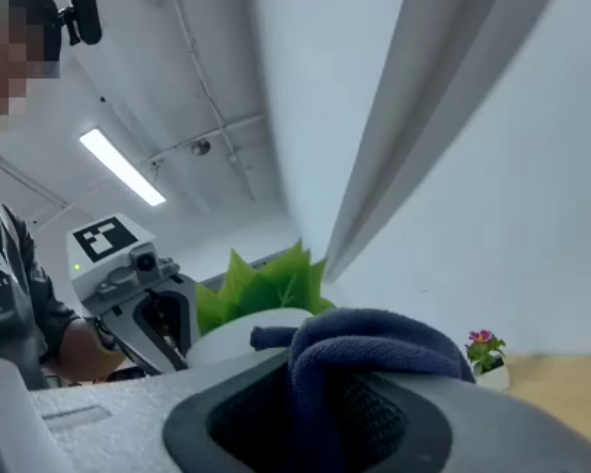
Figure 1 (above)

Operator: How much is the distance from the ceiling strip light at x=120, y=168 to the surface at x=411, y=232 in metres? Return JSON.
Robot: {"value_m": 2.43}
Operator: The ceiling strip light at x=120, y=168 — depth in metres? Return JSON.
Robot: {"value_m": 1.78}
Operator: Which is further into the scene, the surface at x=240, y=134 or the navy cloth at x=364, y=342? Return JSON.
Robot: {"value": "surface at x=240, y=134"}
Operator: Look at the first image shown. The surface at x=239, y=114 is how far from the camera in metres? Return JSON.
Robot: {"value_m": 2.12}
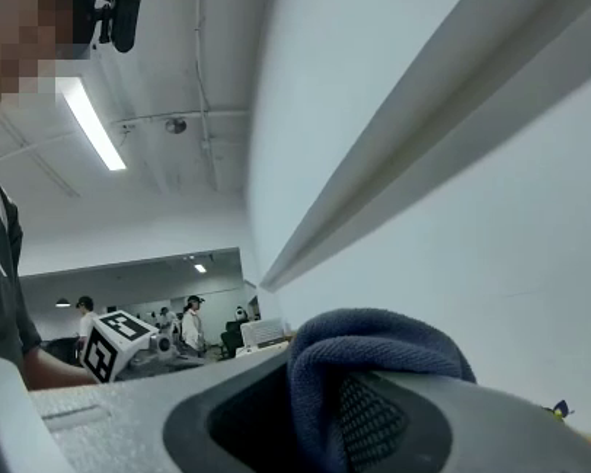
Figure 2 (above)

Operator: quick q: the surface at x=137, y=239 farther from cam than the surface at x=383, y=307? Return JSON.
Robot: {"value": true}
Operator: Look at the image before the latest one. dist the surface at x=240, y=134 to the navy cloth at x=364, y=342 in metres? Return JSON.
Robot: {"value_m": 2.64}
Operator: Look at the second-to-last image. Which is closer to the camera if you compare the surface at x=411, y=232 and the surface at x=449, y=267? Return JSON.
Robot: {"value": "surface at x=449, y=267"}
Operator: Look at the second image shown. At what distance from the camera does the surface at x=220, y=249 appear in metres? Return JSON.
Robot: {"value_m": 3.17}
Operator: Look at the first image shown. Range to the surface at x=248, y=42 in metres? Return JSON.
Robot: {"value_m": 1.49}
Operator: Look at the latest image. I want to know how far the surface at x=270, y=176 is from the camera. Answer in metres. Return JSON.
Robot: {"value_m": 1.43}
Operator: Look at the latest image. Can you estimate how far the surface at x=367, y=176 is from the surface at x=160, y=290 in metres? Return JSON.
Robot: {"value_m": 5.36}
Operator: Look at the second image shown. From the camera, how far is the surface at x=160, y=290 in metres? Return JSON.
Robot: {"value_m": 4.62}
